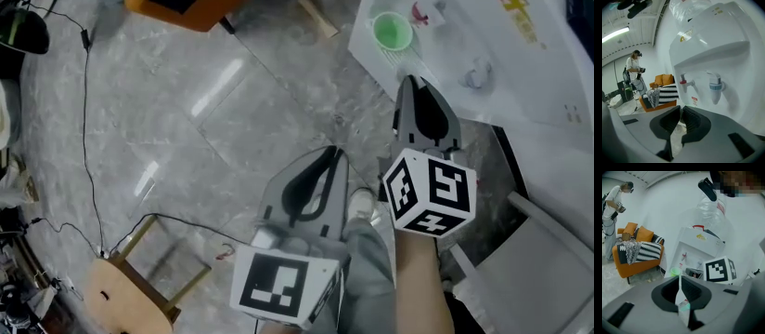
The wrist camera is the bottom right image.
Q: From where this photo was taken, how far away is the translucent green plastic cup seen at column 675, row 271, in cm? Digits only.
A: 36.7
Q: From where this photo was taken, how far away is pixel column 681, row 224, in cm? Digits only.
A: 62.6
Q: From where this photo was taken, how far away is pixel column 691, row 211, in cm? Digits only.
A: 54.8
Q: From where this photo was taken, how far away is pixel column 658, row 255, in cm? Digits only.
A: 63.3
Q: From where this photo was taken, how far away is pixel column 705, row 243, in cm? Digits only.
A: 25.5
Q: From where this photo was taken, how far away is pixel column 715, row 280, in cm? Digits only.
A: 9.2
